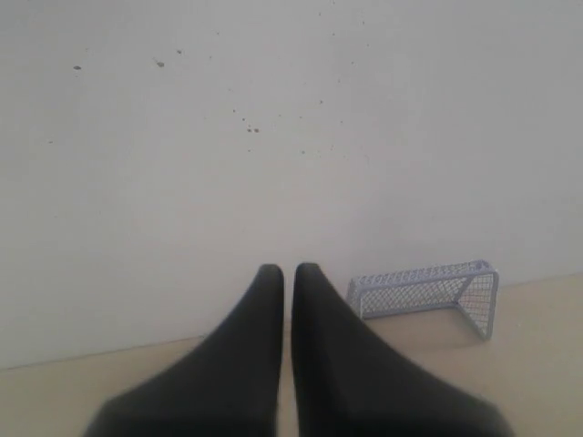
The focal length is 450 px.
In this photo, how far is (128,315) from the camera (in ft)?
2.210

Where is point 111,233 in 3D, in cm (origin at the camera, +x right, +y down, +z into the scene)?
(-24.3, 4.8, 61.4)

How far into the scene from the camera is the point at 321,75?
569 mm

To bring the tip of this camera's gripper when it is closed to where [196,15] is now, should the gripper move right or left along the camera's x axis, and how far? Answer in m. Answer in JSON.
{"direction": "left", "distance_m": 0.109}

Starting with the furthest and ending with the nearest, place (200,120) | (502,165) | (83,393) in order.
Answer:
(502,165)
(83,393)
(200,120)

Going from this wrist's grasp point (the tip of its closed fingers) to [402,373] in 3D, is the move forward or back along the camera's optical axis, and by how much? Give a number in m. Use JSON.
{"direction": "back", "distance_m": 0.053}

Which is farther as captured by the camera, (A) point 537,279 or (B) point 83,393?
(A) point 537,279

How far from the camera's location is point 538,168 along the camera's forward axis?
67.6 cm

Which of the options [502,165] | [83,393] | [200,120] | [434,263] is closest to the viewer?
[200,120]

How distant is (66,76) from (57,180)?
134 millimetres

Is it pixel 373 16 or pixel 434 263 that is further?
pixel 434 263

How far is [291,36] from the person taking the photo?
21.42 inches

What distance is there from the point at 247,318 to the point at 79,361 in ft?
2.313

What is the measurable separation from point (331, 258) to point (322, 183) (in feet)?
0.418

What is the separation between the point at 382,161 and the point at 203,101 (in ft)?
0.845

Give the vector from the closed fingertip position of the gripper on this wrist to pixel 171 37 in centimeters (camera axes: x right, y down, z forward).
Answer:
(-13.9, -21.8, 40.5)

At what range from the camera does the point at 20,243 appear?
60.1 centimetres

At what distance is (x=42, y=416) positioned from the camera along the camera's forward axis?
58.9 centimetres

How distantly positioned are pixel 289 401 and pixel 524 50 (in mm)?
551

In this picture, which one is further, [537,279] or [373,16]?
[537,279]

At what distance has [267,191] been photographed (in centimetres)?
62.5

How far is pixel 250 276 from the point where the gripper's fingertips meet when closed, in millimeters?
570

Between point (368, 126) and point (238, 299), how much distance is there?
1.076 feet

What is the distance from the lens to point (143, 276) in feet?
2.132

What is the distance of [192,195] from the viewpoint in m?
0.611

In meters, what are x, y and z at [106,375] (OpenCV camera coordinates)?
(-0.263, 0.255, 0.650)

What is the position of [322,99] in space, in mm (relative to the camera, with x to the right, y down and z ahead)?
(42, -128, 582)
